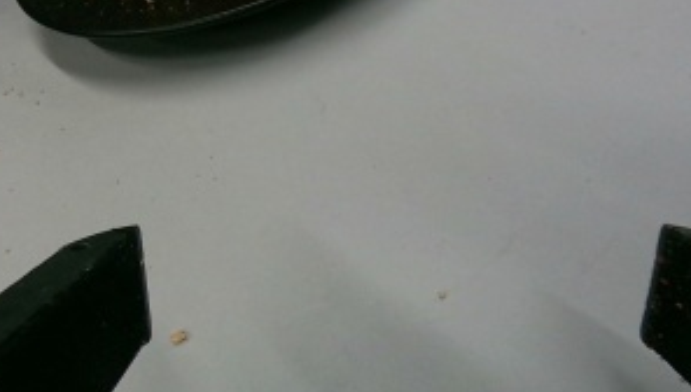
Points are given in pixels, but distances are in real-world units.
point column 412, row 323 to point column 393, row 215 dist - 3.2 cm
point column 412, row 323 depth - 12.2 cm
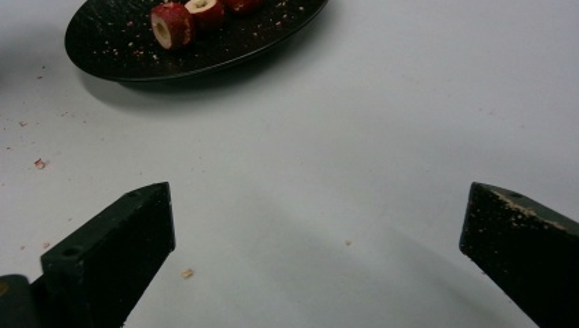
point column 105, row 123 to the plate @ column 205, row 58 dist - 7.7 cm
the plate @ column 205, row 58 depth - 18.3 cm
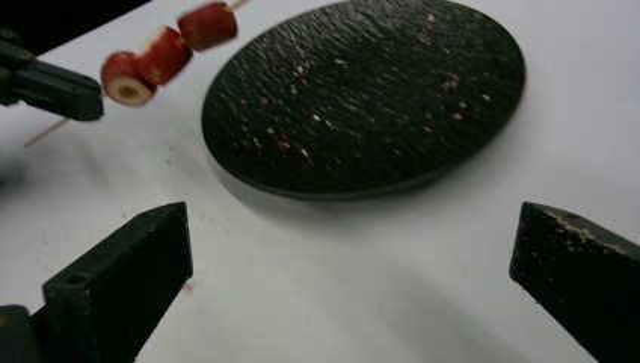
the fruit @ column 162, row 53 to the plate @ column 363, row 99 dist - 12.2 cm
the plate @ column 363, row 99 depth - 21.9 cm
